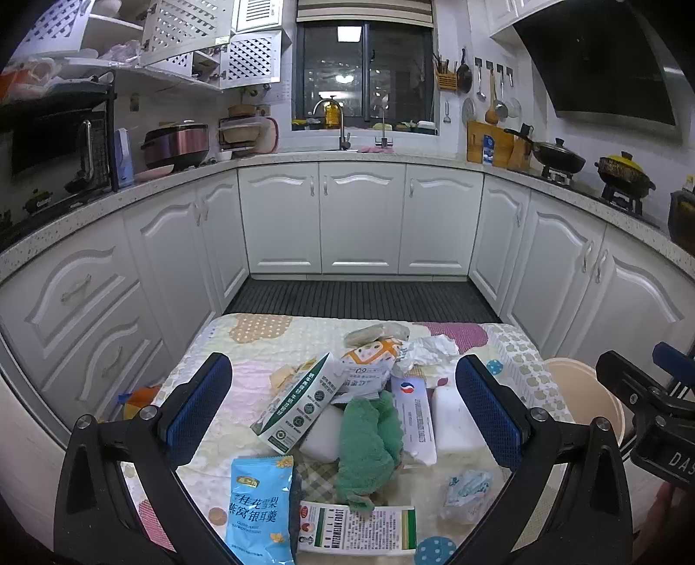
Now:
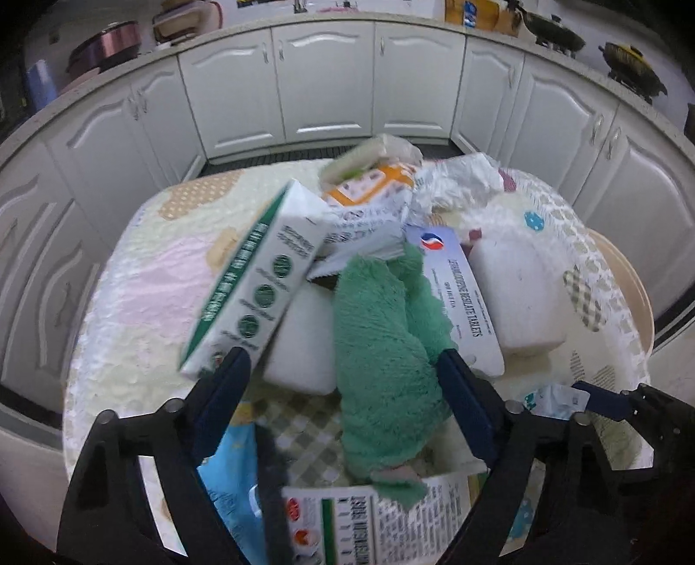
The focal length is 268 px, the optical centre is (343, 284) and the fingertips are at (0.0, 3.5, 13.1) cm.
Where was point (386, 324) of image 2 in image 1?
[363, 427]
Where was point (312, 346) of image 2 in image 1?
[328, 435]
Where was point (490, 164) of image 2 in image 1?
[448, 340]
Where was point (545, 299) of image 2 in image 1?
[473, 424]
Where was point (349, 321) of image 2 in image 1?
[347, 424]
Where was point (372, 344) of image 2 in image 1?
[355, 435]
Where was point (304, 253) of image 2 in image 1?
[331, 390]
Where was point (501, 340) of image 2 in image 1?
[437, 445]
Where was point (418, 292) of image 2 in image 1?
[387, 415]
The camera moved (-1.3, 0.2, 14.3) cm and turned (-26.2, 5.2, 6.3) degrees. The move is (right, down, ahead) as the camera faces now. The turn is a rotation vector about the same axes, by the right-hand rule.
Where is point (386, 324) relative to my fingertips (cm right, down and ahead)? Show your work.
Same point in image 1: (363, 427)
Lens distortion: too large to triangulate
Depth by eye ≈ 11.4 cm
Right of the camera = (x − centre x) × depth ÷ focal length = (386 − 343) × 11.4 ÷ 268 = 1.8 cm
Down from the camera = (y − centre y) × depth ÷ focal length = (324 − 284) × 11.4 ÷ 268 = 1.7 cm
From the fingertips = (right, down, depth) − fingertips = (1.8, 1.7, 11.4) − (0.0, 3.5, 13.1) = (1.8, -1.8, -1.7) cm
Between the fingers? no
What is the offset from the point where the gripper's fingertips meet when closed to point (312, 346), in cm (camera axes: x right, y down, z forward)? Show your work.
Same point in image 1: (328, 435)
Lens distortion: too large to triangulate
Depth by eye ≈ 13.3 cm
Right of the camera = (x − centre x) × depth ÷ focal length = (312 − 343) × 13.3 ÷ 268 = -1.5 cm
Down from the camera = (y − centre y) × depth ÷ focal length = (346 − 284) × 13.3 ÷ 268 = 3.1 cm
From the fingertips = (right, down, depth) − fingertips = (-1.5, 3.1, 13.3) − (0.0, 3.5, 13.1) = (-1.5, -0.4, 0.2) cm
Between the fingers? yes
